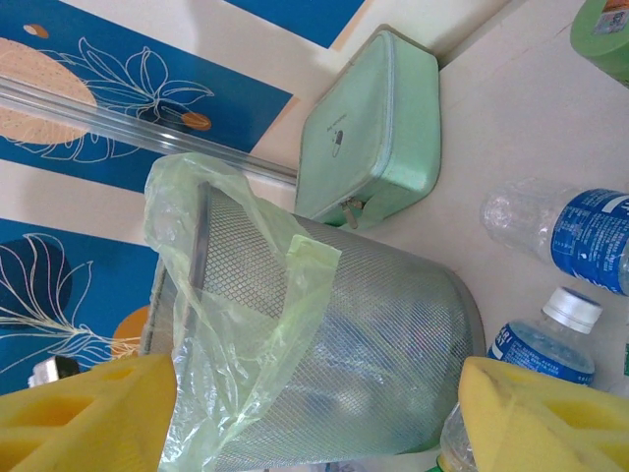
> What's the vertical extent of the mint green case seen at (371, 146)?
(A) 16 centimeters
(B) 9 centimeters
B
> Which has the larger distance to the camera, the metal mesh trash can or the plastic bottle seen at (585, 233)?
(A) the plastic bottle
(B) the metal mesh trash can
B
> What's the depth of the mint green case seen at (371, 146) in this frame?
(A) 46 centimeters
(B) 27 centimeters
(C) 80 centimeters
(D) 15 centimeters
A
